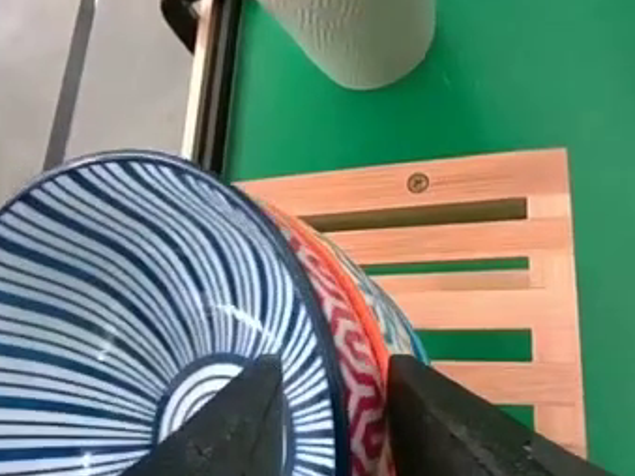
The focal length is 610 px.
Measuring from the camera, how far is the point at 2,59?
2.022 metres

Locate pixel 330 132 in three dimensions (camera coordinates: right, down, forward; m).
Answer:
(0.009, -0.081, 0.477)

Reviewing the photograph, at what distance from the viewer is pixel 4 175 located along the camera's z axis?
182.7 centimetres

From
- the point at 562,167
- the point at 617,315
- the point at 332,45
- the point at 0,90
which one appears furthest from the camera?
the point at 0,90

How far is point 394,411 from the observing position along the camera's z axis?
3.79 inches

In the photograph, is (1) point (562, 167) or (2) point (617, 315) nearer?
(1) point (562, 167)

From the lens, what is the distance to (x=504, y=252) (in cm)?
22.9

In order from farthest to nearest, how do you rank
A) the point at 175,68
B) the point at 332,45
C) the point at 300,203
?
the point at 175,68, the point at 332,45, the point at 300,203

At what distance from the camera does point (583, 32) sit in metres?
0.432

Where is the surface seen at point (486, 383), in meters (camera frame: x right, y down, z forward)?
(0.059, 0.052, 0.215)

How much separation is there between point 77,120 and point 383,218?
68.86 inches

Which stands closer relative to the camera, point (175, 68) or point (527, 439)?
point (527, 439)

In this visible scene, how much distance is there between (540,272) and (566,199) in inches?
1.16

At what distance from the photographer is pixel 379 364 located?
0.341 feet

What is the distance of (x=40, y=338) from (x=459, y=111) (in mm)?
363

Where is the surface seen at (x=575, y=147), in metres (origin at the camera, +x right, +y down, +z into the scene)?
(0.167, -0.058, 0.407)

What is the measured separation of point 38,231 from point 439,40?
396 millimetres

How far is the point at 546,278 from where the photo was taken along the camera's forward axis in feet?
0.727

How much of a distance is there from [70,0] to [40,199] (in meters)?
2.162

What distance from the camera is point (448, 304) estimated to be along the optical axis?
229mm

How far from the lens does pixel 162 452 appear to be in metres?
0.067

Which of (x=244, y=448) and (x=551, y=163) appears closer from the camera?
(x=244, y=448)
